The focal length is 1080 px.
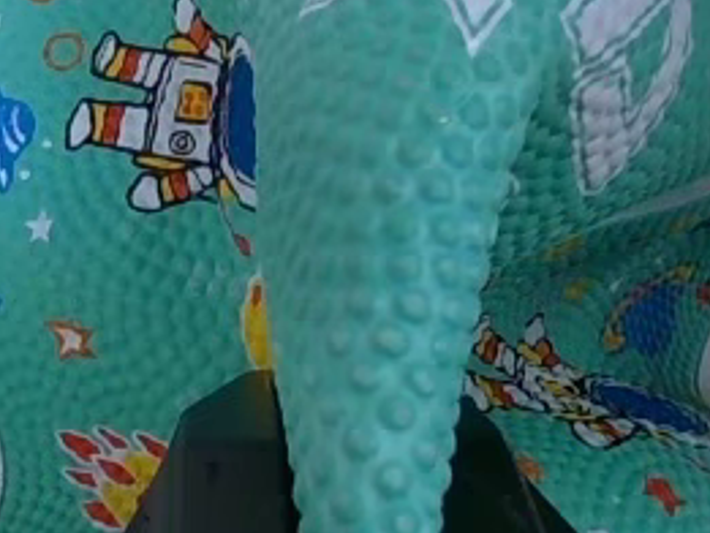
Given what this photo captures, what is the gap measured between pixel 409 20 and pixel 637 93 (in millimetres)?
30

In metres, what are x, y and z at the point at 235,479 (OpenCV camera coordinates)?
(-0.008, 0.013, 0.067)

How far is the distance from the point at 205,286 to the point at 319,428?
0.055m

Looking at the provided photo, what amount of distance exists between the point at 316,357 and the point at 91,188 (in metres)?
0.065

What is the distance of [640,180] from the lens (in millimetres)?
103

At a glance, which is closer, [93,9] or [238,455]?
[238,455]

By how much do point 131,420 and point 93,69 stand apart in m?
0.040

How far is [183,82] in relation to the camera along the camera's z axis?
0.117 metres

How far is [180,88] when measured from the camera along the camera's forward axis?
0.384ft

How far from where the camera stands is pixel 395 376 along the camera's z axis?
63 mm

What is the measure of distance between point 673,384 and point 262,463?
78mm

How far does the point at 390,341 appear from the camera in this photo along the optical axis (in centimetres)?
6.4

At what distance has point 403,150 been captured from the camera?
0.066 m

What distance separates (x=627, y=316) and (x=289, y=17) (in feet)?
0.226

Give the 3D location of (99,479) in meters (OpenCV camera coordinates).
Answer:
(-0.028, 0.023, 0.115)

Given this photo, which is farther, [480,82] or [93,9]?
[93,9]

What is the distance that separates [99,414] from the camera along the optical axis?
11.8 cm

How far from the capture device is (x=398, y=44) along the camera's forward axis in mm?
69

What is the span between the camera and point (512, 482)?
0.071 meters

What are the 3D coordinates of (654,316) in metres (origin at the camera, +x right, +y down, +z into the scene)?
(0.035, 0.006, 0.131)
